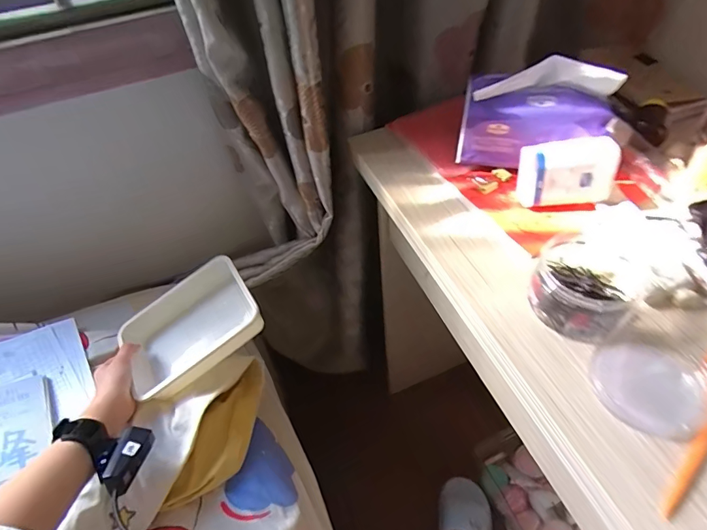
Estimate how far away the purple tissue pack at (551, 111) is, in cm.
47.1
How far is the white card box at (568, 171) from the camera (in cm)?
45.2
